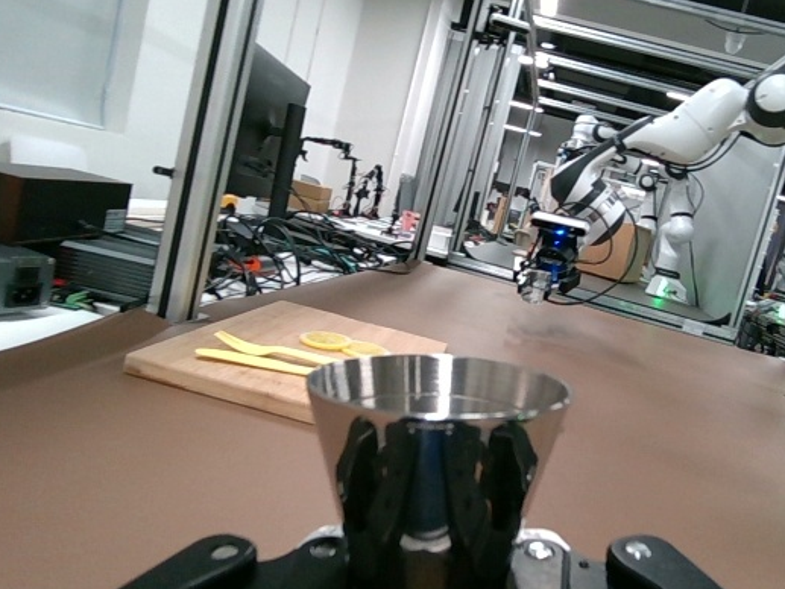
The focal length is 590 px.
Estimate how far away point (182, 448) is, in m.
0.394
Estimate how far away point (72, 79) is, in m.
2.646
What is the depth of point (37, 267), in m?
0.562
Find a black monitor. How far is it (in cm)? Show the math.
Location: (272, 120)
Endpoints: (257, 196), (284, 65)
Span in pixels = sqrt((284 - 257)^2 + (196 - 65)^2) = 134 px
Physical span ≈ 30.9 cm
Distance from the camera = focal length * physical span / span in pixels = 590 * 30.9 / 134 = 136.1 cm
